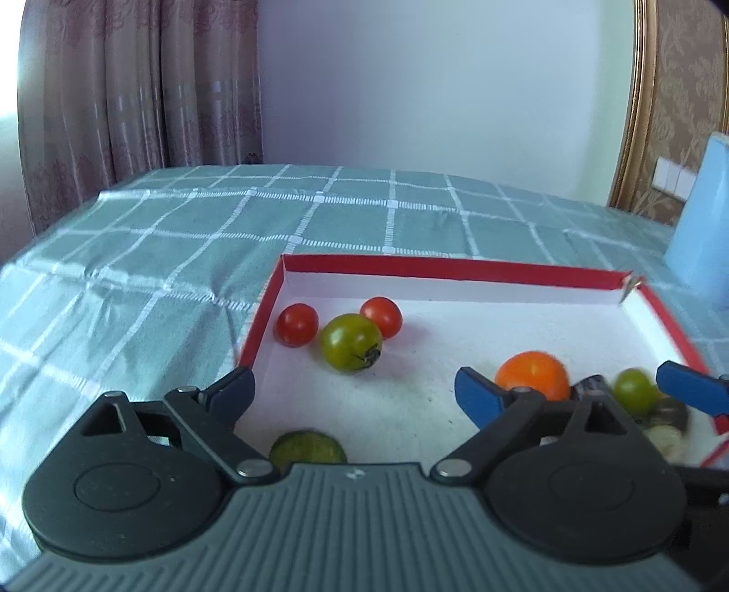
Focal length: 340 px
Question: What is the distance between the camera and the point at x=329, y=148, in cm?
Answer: 111.5

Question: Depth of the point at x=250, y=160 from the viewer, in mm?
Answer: 1202

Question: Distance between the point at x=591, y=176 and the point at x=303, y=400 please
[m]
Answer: 1.072

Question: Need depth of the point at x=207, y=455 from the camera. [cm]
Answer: 6.4

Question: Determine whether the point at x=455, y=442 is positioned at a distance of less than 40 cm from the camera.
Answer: yes

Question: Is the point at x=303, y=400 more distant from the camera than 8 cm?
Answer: yes

